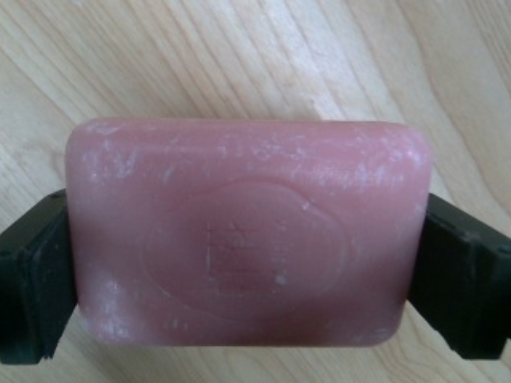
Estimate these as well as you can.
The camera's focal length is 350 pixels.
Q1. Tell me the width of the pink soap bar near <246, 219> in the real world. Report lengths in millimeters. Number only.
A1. 47

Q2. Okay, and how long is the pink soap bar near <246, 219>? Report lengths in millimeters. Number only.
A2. 72

